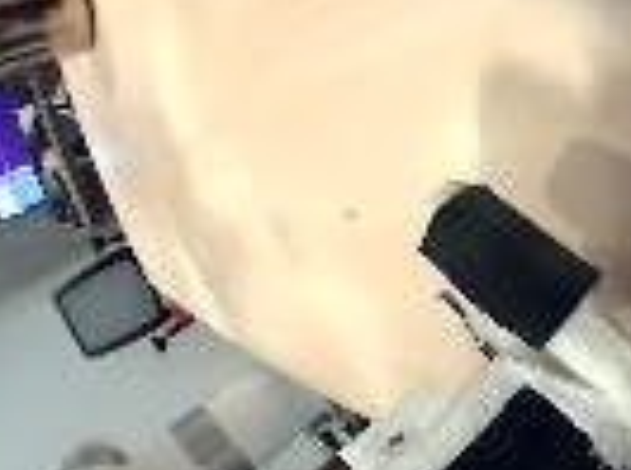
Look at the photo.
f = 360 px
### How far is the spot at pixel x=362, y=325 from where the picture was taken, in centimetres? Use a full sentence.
The camera sees the spot at pixel x=362, y=325 at a depth of 20.5 centimetres.

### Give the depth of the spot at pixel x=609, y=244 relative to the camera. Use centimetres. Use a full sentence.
The spot at pixel x=609, y=244 lies at roughly 8.9 centimetres from the camera.

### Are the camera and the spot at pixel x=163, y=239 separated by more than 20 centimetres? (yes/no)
Yes.

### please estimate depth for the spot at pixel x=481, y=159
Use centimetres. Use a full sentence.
In this image, the depth of the spot at pixel x=481, y=159 is roughly 10.6 centimetres.

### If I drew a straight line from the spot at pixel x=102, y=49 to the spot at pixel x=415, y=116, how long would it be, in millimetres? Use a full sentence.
Measured point to point, the spot at pixel x=102, y=49 and the spot at pixel x=415, y=116 are 369 millimetres apart.

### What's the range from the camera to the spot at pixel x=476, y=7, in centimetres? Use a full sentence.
Measured from the camera, the spot at pixel x=476, y=7 is 8.1 centimetres away.

